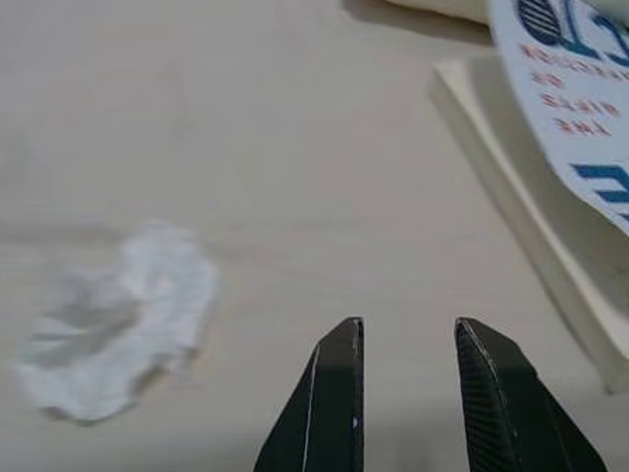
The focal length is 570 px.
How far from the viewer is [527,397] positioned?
0.256 ft

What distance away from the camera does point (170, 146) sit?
34.1cm

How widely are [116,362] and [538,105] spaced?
217 millimetres

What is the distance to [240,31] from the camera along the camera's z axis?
433 mm

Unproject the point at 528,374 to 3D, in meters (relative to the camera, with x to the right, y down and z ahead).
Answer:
(0.032, 0.021, 0.082)

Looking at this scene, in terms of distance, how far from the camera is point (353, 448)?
0.072 m

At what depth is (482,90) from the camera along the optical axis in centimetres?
32.3

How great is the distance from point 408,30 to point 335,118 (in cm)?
11.4

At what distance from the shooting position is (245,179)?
0.314 meters

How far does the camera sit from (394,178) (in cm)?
30.3

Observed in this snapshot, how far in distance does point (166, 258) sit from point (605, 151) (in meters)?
0.207

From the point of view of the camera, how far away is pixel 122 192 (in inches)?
12.37

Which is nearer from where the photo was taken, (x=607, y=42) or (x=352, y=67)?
(x=607, y=42)

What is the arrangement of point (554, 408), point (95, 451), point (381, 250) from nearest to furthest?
point (554, 408) < point (95, 451) < point (381, 250)

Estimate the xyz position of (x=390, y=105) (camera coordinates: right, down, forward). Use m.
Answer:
(0.046, -0.079, 0.348)

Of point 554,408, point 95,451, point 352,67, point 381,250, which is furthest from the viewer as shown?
point 352,67

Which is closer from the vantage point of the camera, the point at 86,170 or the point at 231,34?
the point at 86,170

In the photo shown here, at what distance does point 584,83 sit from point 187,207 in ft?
0.700

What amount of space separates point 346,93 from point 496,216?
0.451 ft

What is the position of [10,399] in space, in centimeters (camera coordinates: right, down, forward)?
(-12.1, 6.6, 23.6)

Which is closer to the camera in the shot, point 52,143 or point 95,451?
point 95,451

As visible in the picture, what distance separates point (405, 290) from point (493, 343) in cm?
15.9

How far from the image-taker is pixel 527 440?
0.234ft
